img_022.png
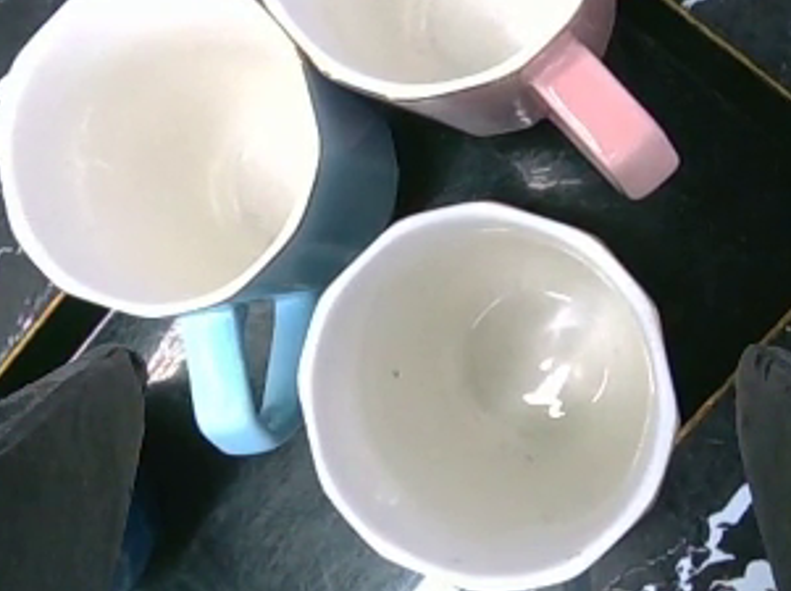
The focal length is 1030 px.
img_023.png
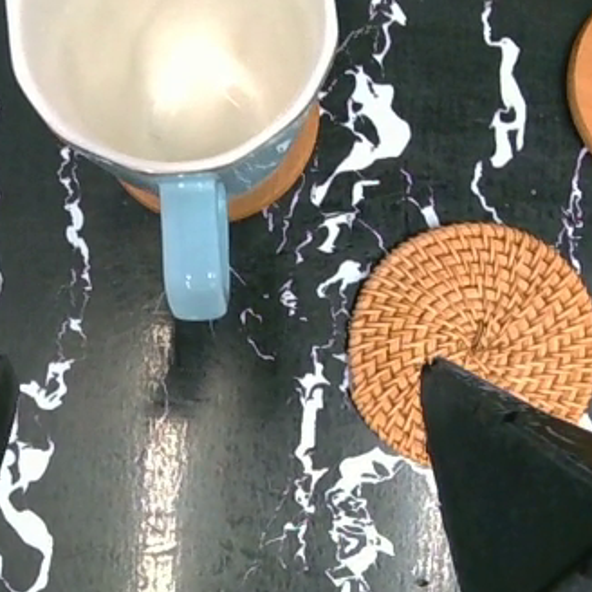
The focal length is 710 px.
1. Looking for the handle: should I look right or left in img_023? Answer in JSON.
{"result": "left"}
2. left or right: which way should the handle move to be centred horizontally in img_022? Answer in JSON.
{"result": "left"}
